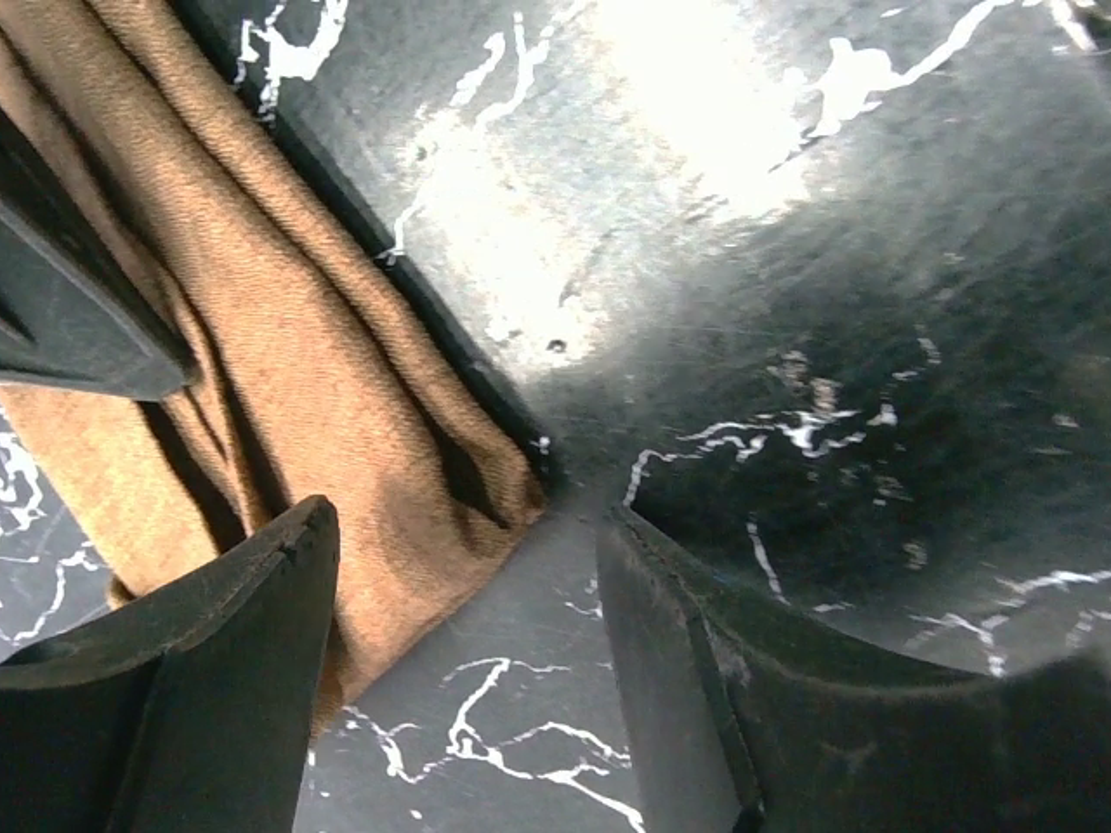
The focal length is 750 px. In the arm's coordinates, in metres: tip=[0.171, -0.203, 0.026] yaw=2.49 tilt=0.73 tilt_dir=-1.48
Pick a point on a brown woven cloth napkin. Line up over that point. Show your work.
Brown woven cloth napkin: pixel (330, 408)
Where the gripper would land: (494, 491)
Offset right in the image ≈ -0.038 m
Offset up in the image ≈ 0.014 m
Image right, in the arm's axes = (cos(yaw), sin(yaw)) = (cos(2.49), sin(2.49)) = (-0.795, 0.606)
Image up, in the arm's axes = (-sin(yaw), cos(yaw)) = (-0.606, -0.795)
Move = offset right · image right + offset up · image up = -0.038 · (-0.795, 0.606) + 0.014 · (-0.606, -0.795) = (0.022, -0.034) m
New position = tip + move = (0.171, -0.203) + (0.022, -0.034) = (0.193, -0.237) m
Length of the move = √(0.022² + (-0.034)²) = 0.040 m
Lined up before the move (within 0.02 m)? 0.040 ≥ 0.02, so no
